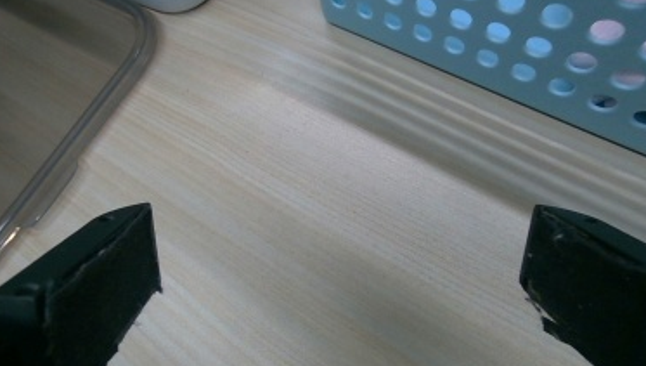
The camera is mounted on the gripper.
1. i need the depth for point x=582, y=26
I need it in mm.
Around 125 millimeters.
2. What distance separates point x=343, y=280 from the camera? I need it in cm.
Its depth is about 16.0 centimeters.
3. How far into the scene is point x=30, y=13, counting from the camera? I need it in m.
Point x=30, y=13 sits about 0.247 meters away.
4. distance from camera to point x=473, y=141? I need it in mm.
Maybe 174 millimeters.
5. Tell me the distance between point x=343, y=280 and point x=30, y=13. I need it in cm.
~27.4 centimeters
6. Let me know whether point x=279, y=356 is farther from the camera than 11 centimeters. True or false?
true
